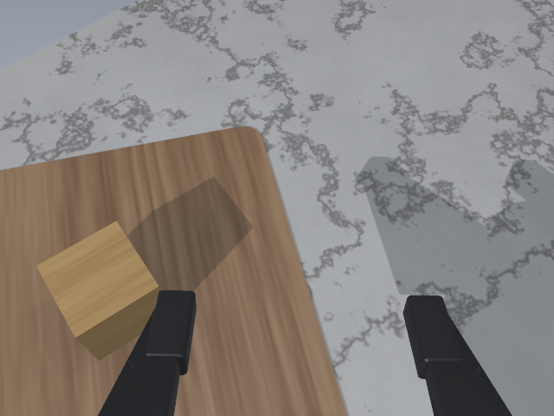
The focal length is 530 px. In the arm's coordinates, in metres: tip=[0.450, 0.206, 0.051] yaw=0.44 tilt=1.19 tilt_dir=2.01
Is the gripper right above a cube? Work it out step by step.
Cube: at (102, 289)
Where the gripper would land, going straight down: (286, 363)
Offset right in the picture: about -0.061 m
Offset up in the picture: about 0.016 m
Picture right, in the arm's axes = (cos(yaw), sin(yaw)) = (cos(0.44), sin(0.44)) = (0.905, 0.426)
Picture up, in the arm's axes = (-sin(yaw), cos(yaw)) = (-0.426, 0.905)
Move = offset right * picture right + offset up * picture up = -0.061 * (0.905, 0.426) + 0.016 * (-0.426, 0.905) = (-0.062, -0.012) m
Target = tip + move = (0.450, 0.206) + (-0.062, -0.012) = (0.388, 0.194) m
Length of the move = sqrt((-0.062)^2 + (-0.012)^2) = 0.063 m
Lined up (within 0.02 m)? 0.063 >= 0.02, so no
